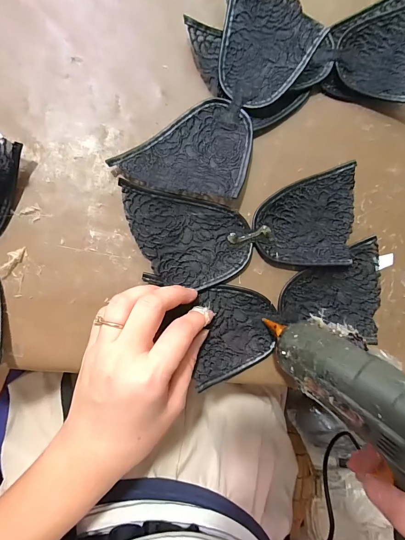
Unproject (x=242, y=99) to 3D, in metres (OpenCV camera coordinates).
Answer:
(0.035, -0.149, 0.267)

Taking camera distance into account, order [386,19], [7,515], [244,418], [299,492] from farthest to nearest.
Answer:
[299,492], [244,418], [386,19], [7,515]

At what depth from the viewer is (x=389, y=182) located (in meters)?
0.295

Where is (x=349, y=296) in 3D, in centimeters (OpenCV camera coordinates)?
(13.4, 2.4, 27.9)

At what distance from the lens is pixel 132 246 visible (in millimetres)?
257

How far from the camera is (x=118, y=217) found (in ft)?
0.837

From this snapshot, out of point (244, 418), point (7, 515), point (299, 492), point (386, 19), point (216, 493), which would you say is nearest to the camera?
point (7, 515)

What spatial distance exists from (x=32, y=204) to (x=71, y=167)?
0.142ft

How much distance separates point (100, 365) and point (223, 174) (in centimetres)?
17.8

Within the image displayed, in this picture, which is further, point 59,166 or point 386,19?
point 386,19

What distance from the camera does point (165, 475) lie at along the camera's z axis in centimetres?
32.8

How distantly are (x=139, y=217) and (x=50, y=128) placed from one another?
102 millimetres

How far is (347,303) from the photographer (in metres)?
0.278

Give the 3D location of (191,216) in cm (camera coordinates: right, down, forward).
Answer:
(-0.9, -4.6, 26.3)

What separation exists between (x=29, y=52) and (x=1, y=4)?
0.139 feet

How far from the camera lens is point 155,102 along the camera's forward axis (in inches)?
10.40

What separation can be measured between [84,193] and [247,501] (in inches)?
14.59

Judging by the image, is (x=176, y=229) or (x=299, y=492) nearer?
(x=176, y=229)

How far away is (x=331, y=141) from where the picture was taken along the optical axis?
11.34 inches

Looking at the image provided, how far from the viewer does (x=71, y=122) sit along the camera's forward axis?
0.824 feet

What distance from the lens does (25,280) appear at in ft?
0.794

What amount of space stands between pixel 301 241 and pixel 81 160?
0.668ft
